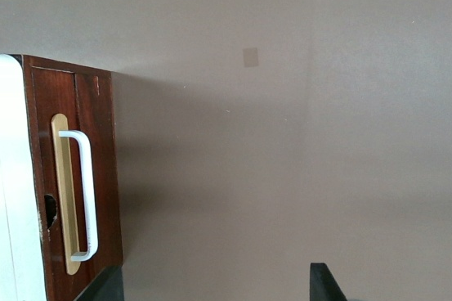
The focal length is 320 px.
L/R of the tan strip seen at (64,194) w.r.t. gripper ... Left
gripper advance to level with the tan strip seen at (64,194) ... 22.6 cm
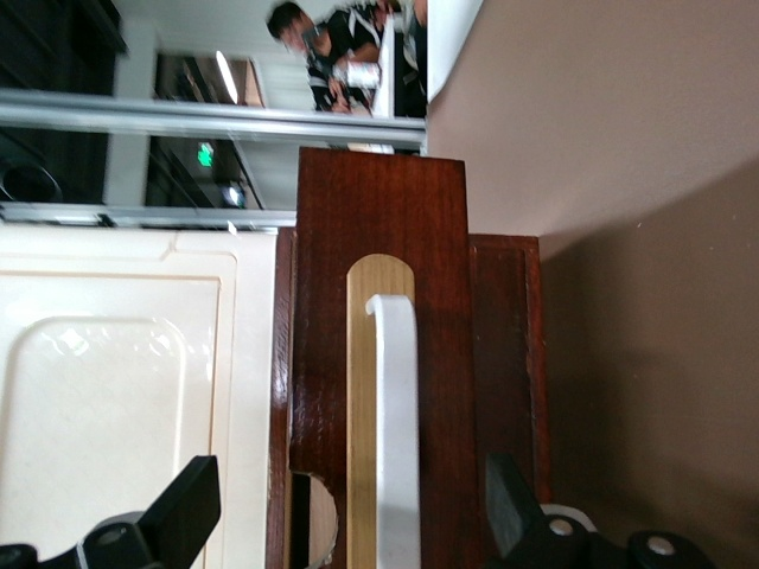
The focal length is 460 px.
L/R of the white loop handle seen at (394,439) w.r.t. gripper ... Right
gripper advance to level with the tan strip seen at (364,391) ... 2.4 cm
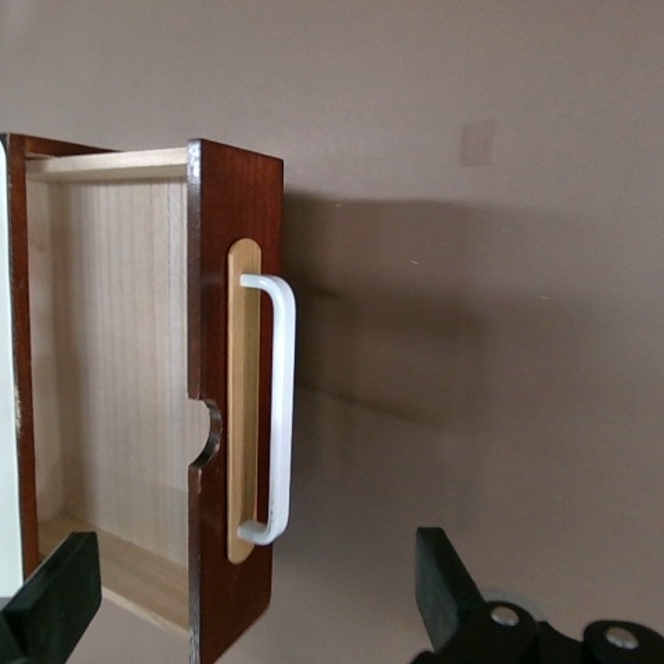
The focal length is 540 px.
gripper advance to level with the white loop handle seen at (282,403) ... 15.4 cm
